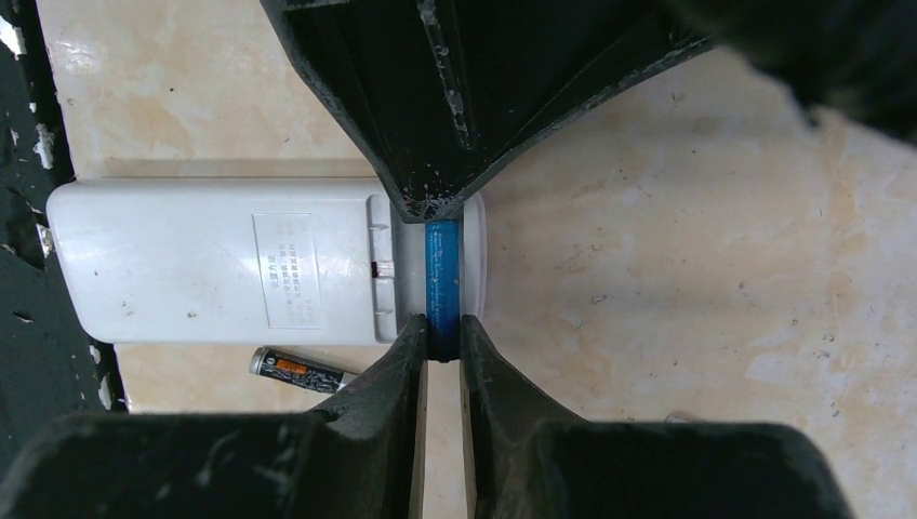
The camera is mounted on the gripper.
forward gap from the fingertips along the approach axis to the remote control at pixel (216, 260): 0.5 inches
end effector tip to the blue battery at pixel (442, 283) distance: 0.7 inches
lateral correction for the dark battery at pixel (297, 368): left by 2.1 inches
